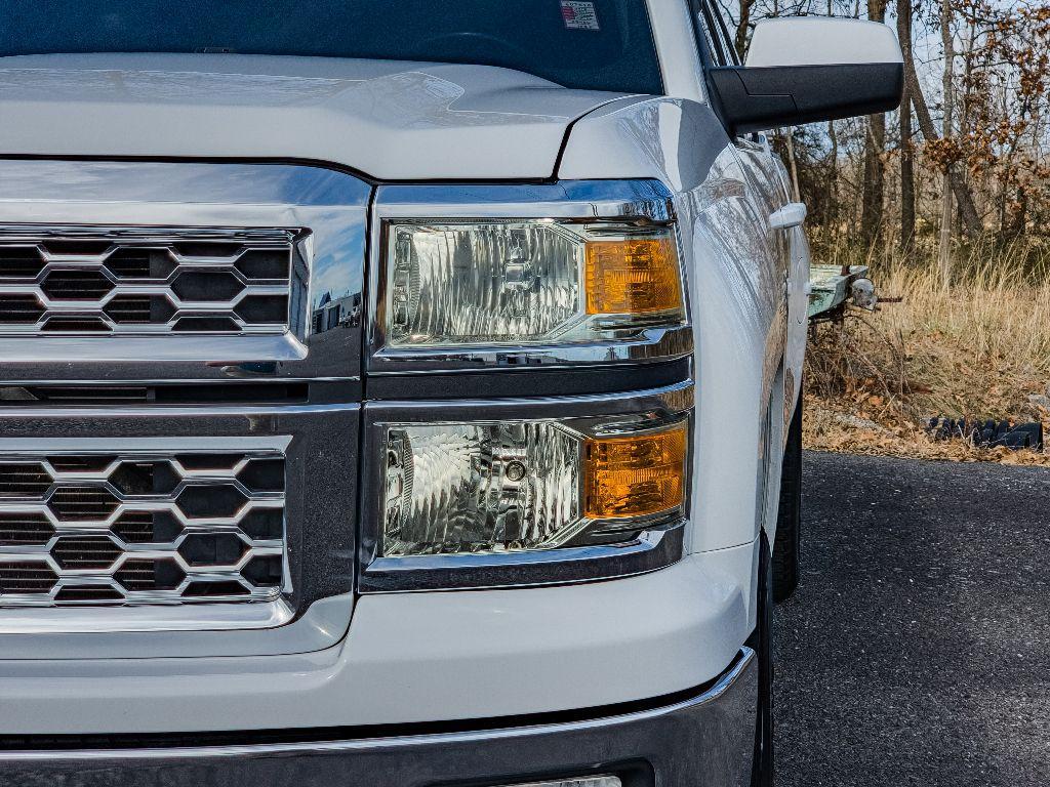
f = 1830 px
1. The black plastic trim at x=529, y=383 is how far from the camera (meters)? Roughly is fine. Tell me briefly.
The black plastic trim at x=529, y=383 has a depth from the camera of 2.02 meters.
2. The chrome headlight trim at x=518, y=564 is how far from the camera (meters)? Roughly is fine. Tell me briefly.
The chrome headlight trim at x=518, y=564 has a depth from the camera of 2.04 meters.
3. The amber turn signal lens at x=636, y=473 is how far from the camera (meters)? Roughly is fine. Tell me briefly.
The amber turn signal lens at x=636, y=473 has a depth from the camera of 2.08 meters.
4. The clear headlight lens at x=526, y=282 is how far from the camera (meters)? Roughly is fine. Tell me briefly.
The clear headlight lens at x=526, y=282 has a depth from the camera of 2.05 meters.
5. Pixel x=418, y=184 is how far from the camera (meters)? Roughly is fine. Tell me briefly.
Pixel x=418, y=184 has a depth from the camera of 2.03 meters.
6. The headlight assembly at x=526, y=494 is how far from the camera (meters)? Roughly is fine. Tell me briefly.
The headlight assembly at x=526, y=494 has a depth from the camera of 2.06 meters.
